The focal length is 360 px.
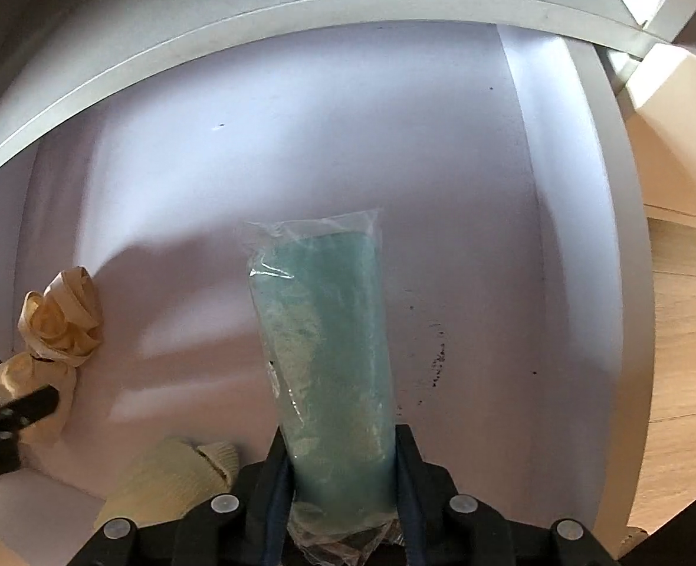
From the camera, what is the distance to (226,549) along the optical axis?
2.32 inches

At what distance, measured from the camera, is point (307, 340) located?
0.292 feet

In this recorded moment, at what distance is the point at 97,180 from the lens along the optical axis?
7.53 inches

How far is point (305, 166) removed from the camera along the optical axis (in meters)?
0.166

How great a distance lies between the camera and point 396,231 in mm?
158

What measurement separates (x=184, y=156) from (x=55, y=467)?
23.6cm

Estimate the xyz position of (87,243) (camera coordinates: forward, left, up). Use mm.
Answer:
(186, 163, 31)

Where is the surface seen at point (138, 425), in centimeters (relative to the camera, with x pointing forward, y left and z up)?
(16.6, 11.8, -7.5)

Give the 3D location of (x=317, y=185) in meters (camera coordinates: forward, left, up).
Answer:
(0.164, 0.014, 0.046)

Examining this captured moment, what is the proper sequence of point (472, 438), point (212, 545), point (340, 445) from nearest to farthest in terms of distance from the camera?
point (212, 545), point (340, 445), point (472, 438)

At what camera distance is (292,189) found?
0.543 feet

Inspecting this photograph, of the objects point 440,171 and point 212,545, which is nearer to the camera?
point 212,545

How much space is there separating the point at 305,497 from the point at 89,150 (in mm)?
257

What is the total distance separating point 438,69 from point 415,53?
0.67 inches

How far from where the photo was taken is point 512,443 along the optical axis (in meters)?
0.139

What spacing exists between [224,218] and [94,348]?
115 millimetres

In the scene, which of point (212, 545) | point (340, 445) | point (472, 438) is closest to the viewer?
point (212, 545)

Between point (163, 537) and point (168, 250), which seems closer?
point (163, 537)

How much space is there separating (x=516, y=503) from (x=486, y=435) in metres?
0.041

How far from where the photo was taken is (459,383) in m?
0.146

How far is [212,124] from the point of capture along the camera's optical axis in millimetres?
179

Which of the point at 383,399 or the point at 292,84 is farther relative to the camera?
the point at 292,84

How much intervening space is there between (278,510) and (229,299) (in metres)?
0.108
